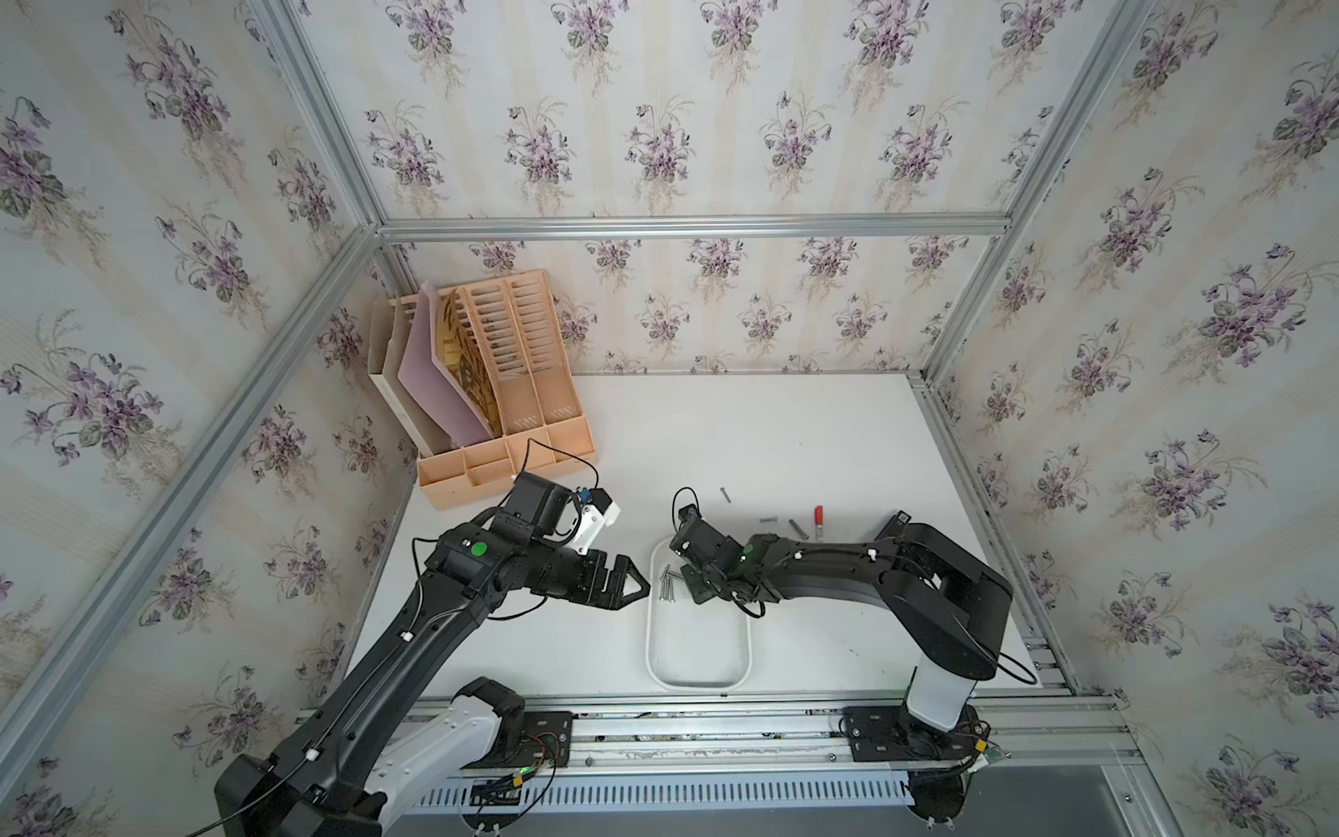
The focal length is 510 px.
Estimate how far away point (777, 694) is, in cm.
80.1
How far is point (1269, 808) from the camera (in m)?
0.598
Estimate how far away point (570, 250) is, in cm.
103.9
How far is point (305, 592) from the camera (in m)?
0.801
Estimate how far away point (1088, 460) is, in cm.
85.0
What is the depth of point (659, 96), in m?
0.833
